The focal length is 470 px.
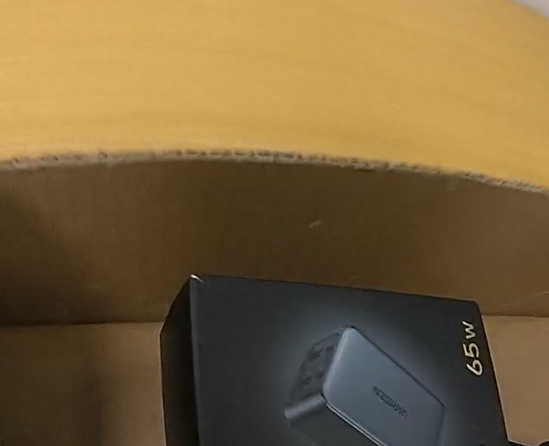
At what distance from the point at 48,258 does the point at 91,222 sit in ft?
0.073

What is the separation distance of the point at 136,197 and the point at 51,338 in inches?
2.99

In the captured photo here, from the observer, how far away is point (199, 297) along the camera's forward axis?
116 millimetres

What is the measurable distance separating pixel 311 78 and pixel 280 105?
0.134 ft

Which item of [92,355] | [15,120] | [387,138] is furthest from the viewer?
[387,138]

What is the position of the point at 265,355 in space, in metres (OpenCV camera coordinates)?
(-0.003, 0.034, 0.115)

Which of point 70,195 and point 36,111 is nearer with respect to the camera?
point 70,195

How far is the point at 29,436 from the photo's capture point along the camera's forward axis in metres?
0.143

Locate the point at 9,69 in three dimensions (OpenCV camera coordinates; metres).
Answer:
(-0.172, -0.113, 0.263)

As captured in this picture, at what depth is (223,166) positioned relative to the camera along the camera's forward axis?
135mm

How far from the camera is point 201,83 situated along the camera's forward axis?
0.279 meters

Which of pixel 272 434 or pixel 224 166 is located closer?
pixel 272 434

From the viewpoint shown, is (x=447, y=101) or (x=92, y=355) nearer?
(x=92, y=355)

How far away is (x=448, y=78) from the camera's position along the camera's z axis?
354 millimetres

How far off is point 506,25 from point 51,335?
563mm

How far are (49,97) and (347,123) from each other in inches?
7.12

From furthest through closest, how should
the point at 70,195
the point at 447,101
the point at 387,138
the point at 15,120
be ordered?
the point at 447,101 → the point at 387,138 → the point at 15,120 → the point at 70,195

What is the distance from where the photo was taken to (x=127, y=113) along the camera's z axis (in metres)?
0.253

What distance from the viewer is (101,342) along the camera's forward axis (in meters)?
0.170

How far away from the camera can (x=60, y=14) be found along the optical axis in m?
0.307

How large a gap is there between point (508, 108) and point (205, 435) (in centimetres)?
36.6

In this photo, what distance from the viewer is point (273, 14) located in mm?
348

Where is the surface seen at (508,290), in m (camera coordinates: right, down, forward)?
(0.112, 0.028, 0.202)
